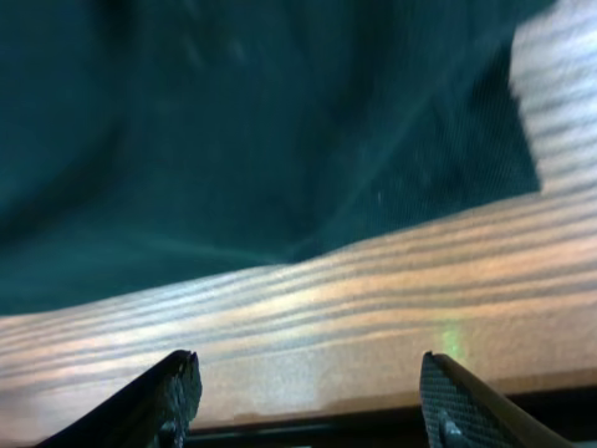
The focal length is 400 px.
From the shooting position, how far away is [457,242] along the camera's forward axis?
0.145 metres

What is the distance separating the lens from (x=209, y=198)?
142mm

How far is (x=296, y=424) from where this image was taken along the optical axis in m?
0.259

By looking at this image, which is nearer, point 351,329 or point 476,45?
point 476,45

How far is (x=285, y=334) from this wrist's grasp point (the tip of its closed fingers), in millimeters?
103

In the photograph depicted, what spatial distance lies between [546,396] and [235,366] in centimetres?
16.6

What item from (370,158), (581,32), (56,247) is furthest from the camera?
(56,247)

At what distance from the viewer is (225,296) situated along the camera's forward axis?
181 millimetres

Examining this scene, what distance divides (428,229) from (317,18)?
80 millimetres

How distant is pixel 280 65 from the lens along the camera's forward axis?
0.355ft

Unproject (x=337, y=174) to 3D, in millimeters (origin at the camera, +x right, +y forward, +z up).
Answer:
(13, 130, 16)

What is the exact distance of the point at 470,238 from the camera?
14.3cm

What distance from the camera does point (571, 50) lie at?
0.098 meters

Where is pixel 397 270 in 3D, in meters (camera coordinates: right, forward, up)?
(0.039, 0.158, -0.018)

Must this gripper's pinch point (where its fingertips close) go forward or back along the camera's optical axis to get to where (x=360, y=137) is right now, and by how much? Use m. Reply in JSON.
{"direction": "forward", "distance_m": 0.025}

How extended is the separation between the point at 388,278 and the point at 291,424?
0.152 m

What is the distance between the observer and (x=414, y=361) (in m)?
0.202

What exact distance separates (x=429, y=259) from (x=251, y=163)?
76 millimetres

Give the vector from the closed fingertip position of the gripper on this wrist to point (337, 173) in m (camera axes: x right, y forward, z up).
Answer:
(0.010, 0.035, 0.051)

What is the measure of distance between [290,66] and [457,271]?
10.0 centimetres

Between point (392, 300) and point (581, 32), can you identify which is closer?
point (581, 32)

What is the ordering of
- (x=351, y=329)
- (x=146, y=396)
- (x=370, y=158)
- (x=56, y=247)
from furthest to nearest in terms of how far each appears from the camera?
(x=351, y=329) → (x=56, y=247) → (x=370, y=158) → (x=146, y=396)

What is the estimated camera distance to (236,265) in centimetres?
16.4

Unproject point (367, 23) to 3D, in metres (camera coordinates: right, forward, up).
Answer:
(0.017, 0.099, 0.050)

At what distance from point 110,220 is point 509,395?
214 millimetres

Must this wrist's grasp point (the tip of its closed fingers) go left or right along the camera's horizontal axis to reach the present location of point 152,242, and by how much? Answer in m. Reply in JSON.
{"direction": "left", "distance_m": 0.059}
